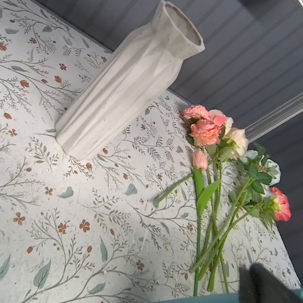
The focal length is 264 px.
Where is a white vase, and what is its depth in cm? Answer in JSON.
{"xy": [128, 85], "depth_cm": 32.0}
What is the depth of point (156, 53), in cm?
29.7
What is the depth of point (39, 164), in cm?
37.5
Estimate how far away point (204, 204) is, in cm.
56.3
